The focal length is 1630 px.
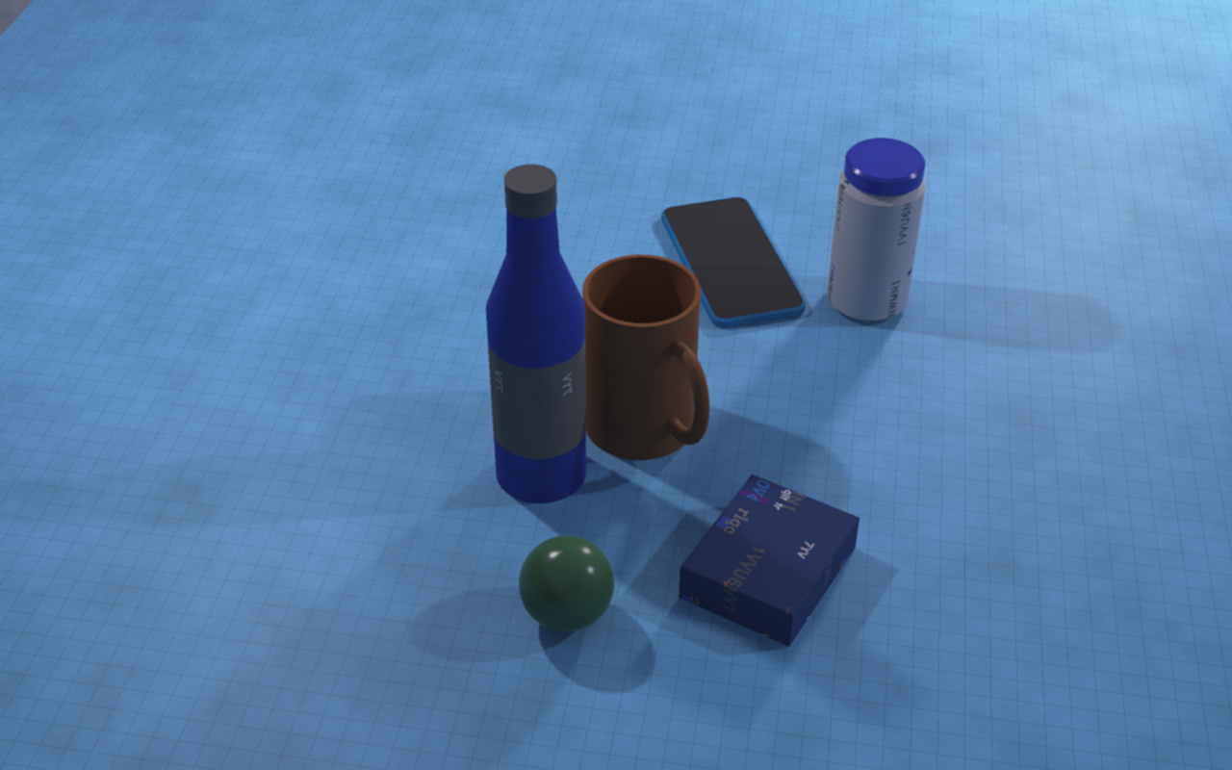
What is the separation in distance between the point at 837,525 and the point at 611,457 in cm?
16.8

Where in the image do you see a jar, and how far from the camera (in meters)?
(876, 228), 1.138 meters

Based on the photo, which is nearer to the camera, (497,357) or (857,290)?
(497,357)

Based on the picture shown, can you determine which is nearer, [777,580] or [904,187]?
[777,580]

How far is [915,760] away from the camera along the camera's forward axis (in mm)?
906

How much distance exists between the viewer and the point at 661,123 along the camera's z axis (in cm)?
140.4

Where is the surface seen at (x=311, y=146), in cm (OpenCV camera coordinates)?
(-25.6, -20.1, 137.5)

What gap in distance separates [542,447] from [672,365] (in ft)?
0.32

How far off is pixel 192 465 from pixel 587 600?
308 mm

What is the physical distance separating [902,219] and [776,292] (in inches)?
4.72

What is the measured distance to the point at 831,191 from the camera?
132.7cm

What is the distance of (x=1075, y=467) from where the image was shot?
1.08m

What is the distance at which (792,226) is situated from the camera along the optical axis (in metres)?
1.29

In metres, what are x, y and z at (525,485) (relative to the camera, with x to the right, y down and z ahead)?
(-0.058, 0.065, 1.048)

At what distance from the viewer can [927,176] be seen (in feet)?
4.41

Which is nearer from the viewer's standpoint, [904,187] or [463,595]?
[463,595]

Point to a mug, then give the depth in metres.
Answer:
(643, 357), 1.029 metres

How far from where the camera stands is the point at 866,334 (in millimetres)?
1188

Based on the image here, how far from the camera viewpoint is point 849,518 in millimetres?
1008
